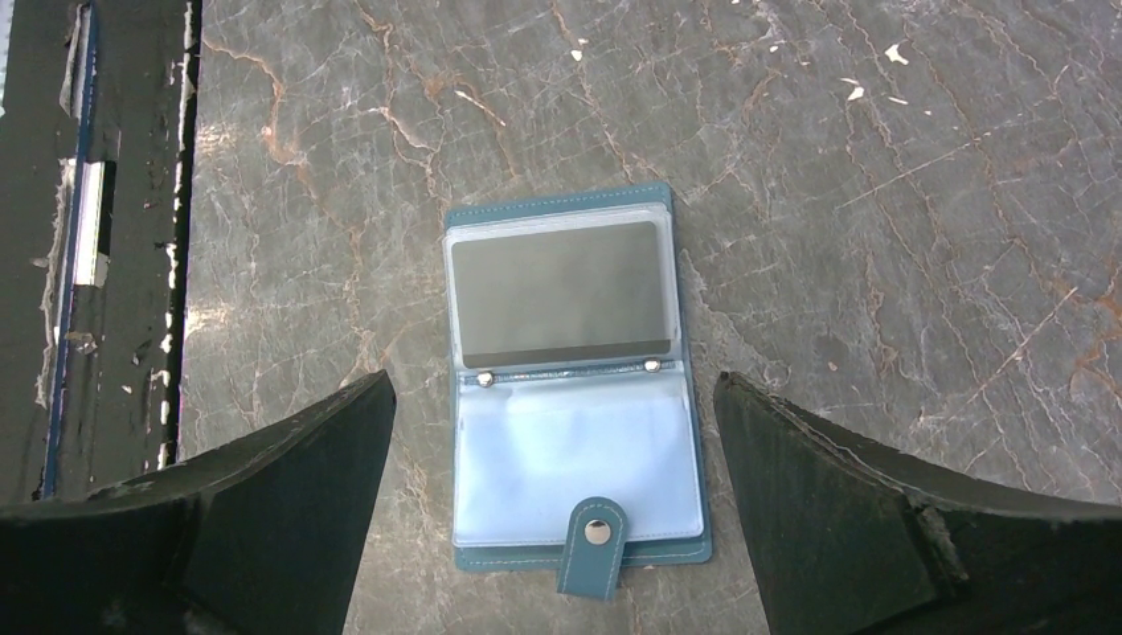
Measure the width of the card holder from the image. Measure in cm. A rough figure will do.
10 cm
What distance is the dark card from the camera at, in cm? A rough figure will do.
23 cm
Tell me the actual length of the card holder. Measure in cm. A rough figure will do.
17 cm
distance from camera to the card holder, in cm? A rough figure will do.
24 cm
